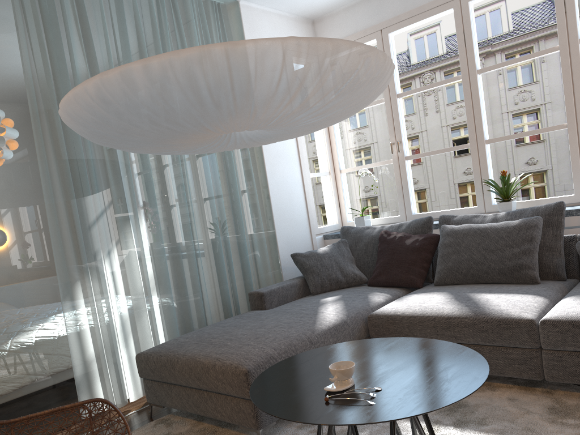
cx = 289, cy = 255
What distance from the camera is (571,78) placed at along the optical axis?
3417mm

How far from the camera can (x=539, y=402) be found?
237 centimetres

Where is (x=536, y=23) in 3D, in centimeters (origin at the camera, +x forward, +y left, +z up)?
(5142, -2526, 2378)

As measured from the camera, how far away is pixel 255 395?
175cm

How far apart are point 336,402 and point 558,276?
6.78ft

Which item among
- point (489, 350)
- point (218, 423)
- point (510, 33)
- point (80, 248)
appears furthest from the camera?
point (510, 33)

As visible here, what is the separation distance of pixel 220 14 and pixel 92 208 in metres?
1.89

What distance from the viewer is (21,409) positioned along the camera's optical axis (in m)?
2.63

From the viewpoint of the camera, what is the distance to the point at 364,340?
222cm

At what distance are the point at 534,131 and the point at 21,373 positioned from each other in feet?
12.0

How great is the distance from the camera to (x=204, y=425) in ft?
8.93

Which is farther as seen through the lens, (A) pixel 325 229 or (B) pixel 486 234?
(A) pixel 325 229

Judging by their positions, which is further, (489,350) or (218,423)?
(218,423)

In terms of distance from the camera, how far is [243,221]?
3.89 meters

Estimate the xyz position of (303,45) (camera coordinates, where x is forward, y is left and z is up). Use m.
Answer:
(1.64, -0.05, 0.69)

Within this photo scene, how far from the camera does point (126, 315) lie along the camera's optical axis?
10.2ft

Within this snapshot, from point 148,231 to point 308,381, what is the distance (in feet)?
6.09

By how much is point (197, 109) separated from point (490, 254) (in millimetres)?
2151

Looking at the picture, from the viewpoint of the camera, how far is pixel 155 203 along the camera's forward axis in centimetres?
331

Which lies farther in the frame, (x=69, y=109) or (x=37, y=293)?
(x=37, y=293)

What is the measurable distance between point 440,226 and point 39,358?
2.70m

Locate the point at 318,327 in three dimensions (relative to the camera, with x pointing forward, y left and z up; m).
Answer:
(2.78, -0.16, -0.40)

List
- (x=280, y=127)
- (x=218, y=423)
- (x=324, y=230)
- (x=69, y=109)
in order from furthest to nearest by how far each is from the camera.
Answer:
1. (x=324, y=230)
2. (x=218, y=423)
3. (x=280, y=127)
4. (x=69, y=109)
